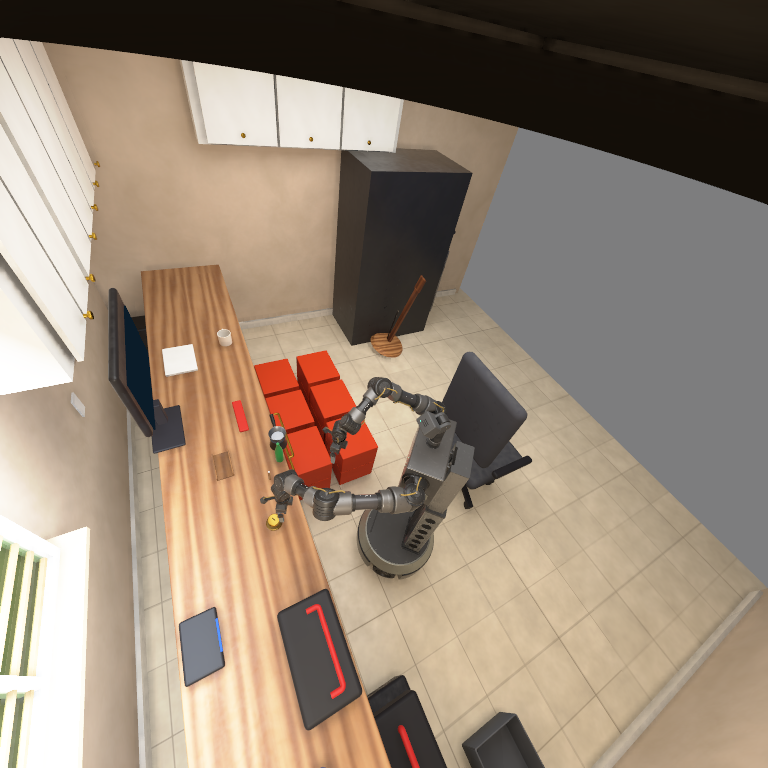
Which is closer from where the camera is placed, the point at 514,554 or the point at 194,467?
the point at 194,467

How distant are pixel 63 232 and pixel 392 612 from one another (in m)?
2.765

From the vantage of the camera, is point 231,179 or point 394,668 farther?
point 231,179

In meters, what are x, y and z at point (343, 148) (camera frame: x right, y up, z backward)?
(-0.343, 1.995, -2.863)

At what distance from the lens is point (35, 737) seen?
3.364 ft

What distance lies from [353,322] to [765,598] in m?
4.206

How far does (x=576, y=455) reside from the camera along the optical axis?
3453mm

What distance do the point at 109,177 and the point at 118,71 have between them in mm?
667

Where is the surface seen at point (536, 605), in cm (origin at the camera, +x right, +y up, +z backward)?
(111.3, -161.6, -246.7)

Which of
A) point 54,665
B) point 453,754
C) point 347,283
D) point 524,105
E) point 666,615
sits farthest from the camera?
point 347,283

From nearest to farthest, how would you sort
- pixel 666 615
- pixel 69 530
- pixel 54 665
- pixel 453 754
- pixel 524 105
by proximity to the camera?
pixel 524 105 < pixel 54 665 < pixel 69 530 < pixel 453 754 < pixel 666 615

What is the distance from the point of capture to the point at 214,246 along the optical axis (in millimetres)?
3159

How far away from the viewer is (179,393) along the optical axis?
213.3cm

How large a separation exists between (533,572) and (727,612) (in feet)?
5.145

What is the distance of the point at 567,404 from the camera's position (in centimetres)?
393.6

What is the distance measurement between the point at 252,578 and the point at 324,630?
425 mm

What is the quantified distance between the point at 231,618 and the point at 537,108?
6.068 feet

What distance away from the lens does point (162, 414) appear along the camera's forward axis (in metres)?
1.832

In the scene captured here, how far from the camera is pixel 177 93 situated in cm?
234.2

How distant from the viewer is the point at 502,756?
6.280ft

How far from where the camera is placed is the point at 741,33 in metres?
0.634

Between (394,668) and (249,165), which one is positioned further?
(249,165)

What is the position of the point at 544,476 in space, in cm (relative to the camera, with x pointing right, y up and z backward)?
(153.0, -88.2, -322.3)
